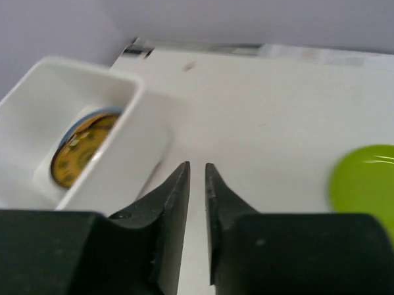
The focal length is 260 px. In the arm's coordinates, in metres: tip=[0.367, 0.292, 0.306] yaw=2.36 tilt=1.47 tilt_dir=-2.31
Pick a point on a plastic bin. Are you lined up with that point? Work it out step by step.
Plastic bin: pixel (96, 78)
Where the gripper would land if it went straight down: (269, 252)
Error right in the image ≈ -0.254 m
Error up in the image ≈ 0.279 m
Image right, in the arm's axes = (cos(yaw), sin(yaw)) = (cos(2.36), sin(2.36)) = (-0.710, 0.704)
Image up, in the arm's axes = (-sin(yaw), cos(yaw)) = (-0.704, -0.710)
Move = error right × image right + error up × image up = -0.254 × (-0.710, 0.704) + 0.279 × (-0.704, -0.710) = (-0.016, -0.377) m
New position = tip + move = (0.367, 0.292) + (-0.016, -0.377) = (0.351, -0.085) m
Length of the move = √((-0.016)² + (-0.377)²) = 0.377 m
Lined up (within 0.02 m)? 0.377 ≥ 0.02, so no
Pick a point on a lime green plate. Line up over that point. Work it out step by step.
Lime green plate: pixel (375, 186)
Where the gripper would land if it went straight down: (269, 252)
Error right in the image ≈ 0.161 m
Error up in the image ≈ 0.081 m
Image right, in the arm's axes = (cos(yaw), sin(yaw)) = (cos(2.36), sin(2.36)) = (-0.710, 0.704)
Image up, in the arm's axes = (-sin(yaw), cos(yaw)) = (-0.704, -0.710)
Move = error right × image right + error up × image up = 0.161 × (-0.710, 0.704) + 0.081 × (-0.704, -0.710) = (-0.171, 0.056) m
New position = tip + move = (0.367, 0.292) + (-0.171, 0.056) = (0.196, 0.348) m
Length of the move = √((-0.171)² + 0.056²) = 0.180 m
Lined up to begin with (within 0.02 m)? 0.180 ≥ 0.02, so no
